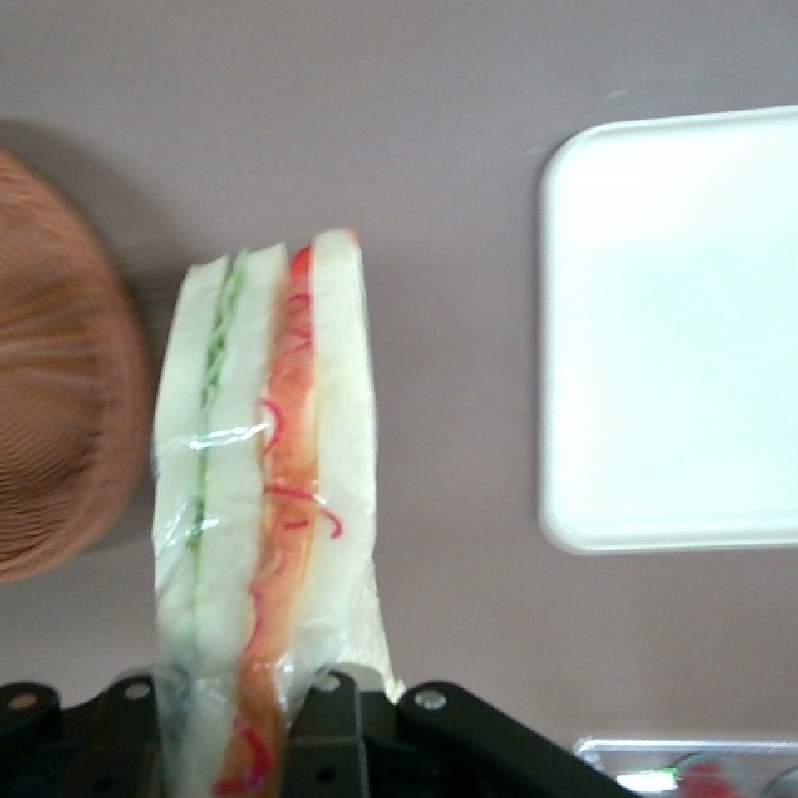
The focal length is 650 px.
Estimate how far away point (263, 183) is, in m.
0.384
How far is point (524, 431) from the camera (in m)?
0.420
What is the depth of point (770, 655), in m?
0.461
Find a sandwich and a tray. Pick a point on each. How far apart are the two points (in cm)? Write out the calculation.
Sandwich: pixel (261, 497), depth ≈ 15.0 cm
Tray: pixel (719, 316), depth ≈ 38.3 cm
Offset in the image plane ≈ 24.9 cm
Depth offset = 38.3 - 15.0 = 23.3 cm
Distance = sqrt(offset in the image plane^2 + depth offset^2) = sqrt(24.9^2 + 23.3^2) = 34.1 cm
